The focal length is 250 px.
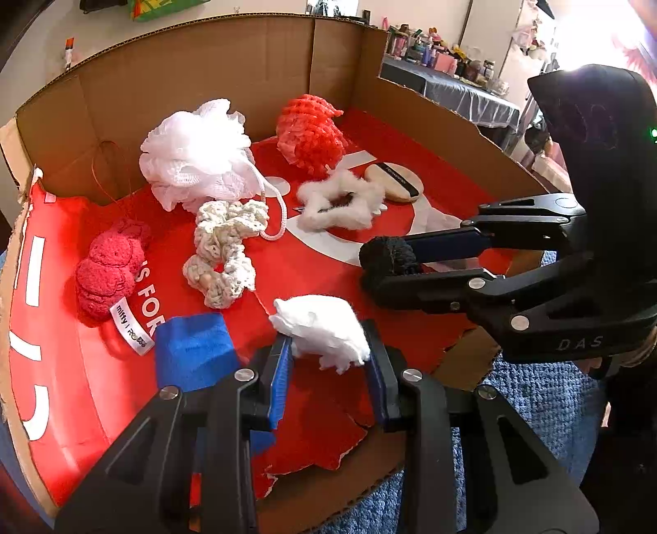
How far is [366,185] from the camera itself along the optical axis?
0.179 m

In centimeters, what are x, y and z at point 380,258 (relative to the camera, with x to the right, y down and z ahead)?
(2.8, -0.2, 12.9)

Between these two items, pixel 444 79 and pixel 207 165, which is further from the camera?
pixel 444 79

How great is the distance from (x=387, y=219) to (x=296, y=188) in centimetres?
7.7

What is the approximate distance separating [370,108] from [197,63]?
195 millimetres

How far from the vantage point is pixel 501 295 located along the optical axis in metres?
0.077

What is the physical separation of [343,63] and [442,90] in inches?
28.36

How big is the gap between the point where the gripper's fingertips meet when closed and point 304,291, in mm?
25

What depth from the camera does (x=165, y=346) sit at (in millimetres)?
98

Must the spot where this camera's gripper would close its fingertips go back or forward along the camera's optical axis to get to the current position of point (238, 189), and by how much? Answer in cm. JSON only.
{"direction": "forward", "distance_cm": 2.9}

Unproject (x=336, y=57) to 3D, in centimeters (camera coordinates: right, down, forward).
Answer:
(1.1, -21.7, 20.4)

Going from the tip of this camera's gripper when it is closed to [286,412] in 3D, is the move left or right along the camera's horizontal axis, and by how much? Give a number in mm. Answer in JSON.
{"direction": "left", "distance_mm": 18}

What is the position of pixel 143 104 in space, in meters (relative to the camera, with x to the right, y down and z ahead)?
(-0.145, -0.125, 0.133)

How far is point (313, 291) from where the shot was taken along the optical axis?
14.3 centimetres

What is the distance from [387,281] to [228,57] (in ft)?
0.699

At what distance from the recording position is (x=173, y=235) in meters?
0.155

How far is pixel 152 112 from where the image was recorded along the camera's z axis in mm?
143

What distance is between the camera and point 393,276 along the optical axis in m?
0.120

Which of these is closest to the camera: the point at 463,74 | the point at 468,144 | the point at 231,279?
the point at 231,279

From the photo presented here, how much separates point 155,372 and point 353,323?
0.106 metres

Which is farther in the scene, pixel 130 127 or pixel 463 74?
pixel 463 74

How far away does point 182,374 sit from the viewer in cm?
9.2

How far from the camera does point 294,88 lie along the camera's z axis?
211 millimetres

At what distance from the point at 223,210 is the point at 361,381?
120 millimetres

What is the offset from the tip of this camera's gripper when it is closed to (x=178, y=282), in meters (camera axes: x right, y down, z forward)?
(-0.089, -0.022, 0.005)

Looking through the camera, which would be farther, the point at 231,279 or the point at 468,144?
the point at 468,144

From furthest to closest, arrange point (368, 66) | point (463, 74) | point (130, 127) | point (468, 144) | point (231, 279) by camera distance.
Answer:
point (463, 74) > point (368, 66) > point (468, 144) > point (130, 127) > point (231, 279)
